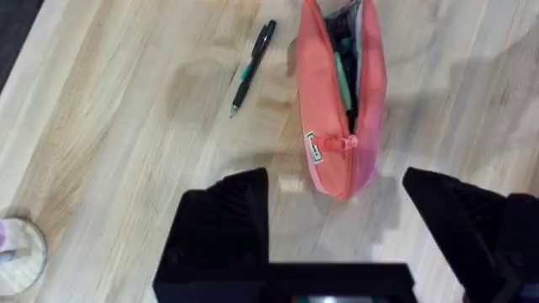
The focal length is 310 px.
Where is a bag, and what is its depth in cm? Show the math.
Position in the image: (341, 130)
Opposite edges: (299, 99), (383, 99)
Size in pixels = 383 − 299 = 84 px
Real size ≈ 9.1 cm
Depth = focal length × real size ÷ size in pixels = 310 × 9.1 ÷ 84 = 33.6 cm
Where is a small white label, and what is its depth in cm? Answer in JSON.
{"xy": [315, 151], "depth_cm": 34.9}
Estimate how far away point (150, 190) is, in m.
0.412
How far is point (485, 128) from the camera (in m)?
0.383
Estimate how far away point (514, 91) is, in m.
0.385
